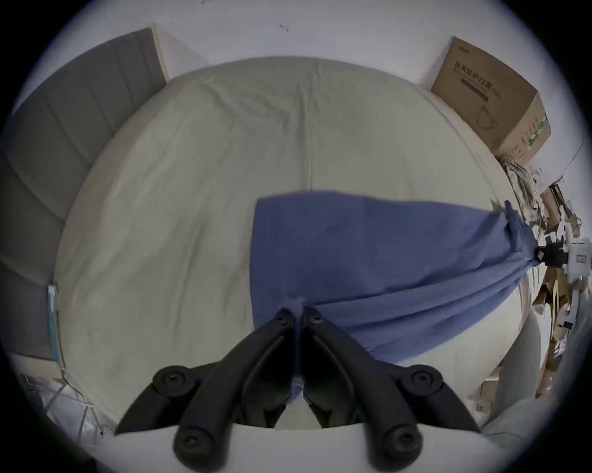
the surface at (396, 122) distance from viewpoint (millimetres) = 283
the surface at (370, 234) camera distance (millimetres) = 165
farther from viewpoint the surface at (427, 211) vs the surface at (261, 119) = surface at (261, 119)
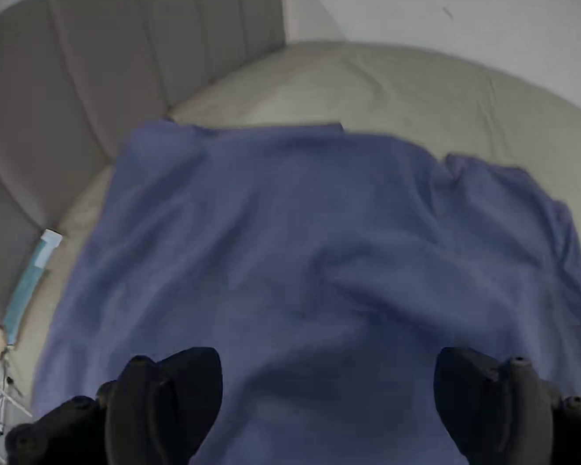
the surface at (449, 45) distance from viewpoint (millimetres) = 449
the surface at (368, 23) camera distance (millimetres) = 674
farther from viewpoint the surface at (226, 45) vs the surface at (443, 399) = surface at (226, 45)
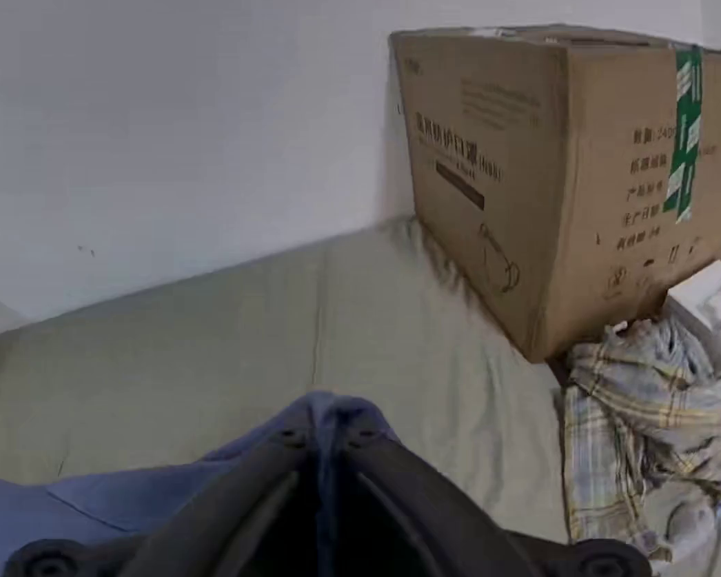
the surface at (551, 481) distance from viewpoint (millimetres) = 468
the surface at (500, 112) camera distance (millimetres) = 523
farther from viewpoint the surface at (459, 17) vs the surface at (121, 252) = surface at (121, 252)
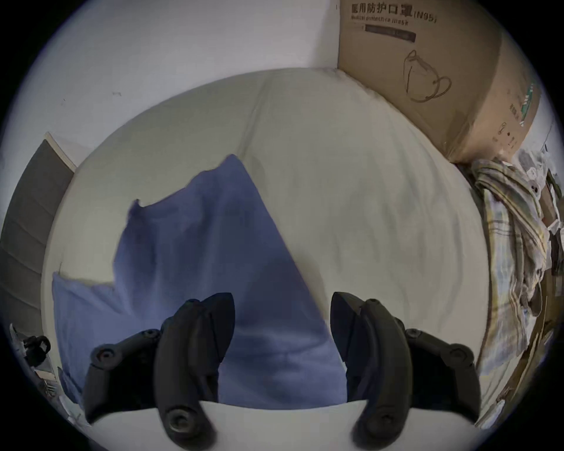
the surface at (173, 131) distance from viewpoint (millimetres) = 259
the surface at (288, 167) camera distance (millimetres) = 182
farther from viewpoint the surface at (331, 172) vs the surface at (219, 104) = surface at (219, 104)
